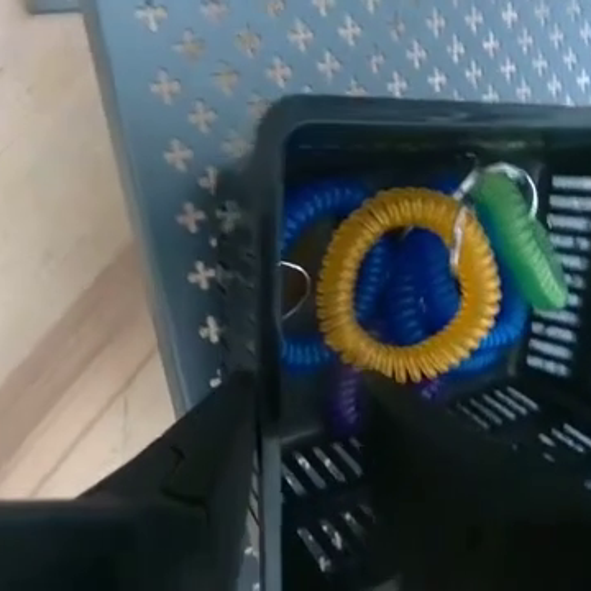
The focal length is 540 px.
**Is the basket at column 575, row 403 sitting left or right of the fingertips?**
With the gripper as reference, the basket sits to the right.

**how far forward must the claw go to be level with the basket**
Projected onto the approach axis, the distance from the fingertips to the basket comes to 58 millimetres.

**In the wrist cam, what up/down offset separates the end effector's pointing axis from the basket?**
The gripper's vertical error to the basket, expressed in its own frame, is 39 millimetres down.

